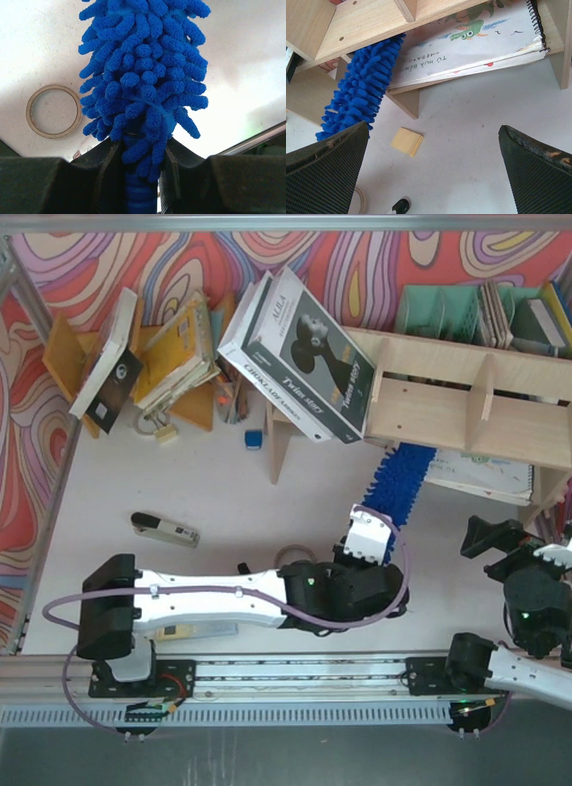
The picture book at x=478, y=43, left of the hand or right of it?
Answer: Right, judging by the image.
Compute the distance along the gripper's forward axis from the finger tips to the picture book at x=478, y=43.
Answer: 222 millimeters.
